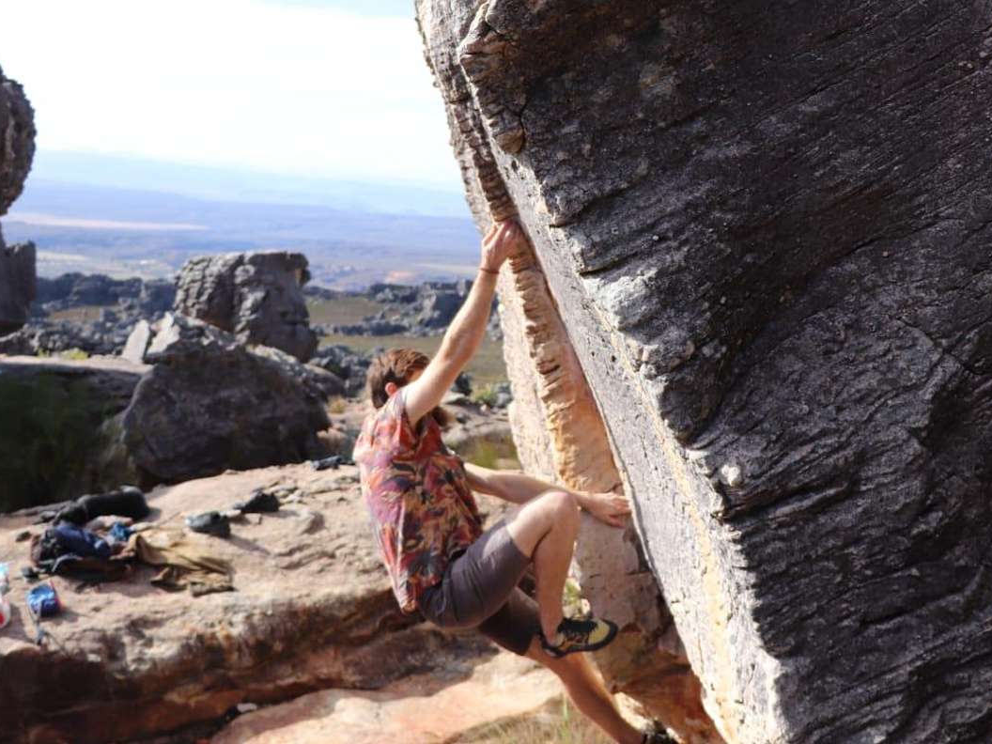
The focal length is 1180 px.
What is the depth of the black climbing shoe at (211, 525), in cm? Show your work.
Opposite edges: (185, 518), (231, 526)
Actual span across the line of sight ≈ 39.0 cm
Span in pixels = √((231 − 185)² + (526 − 518)²) = 47 px
Depth = focal length × actual span / span in pixels = 1180 × 39.0 / 47 = 979.1 cm
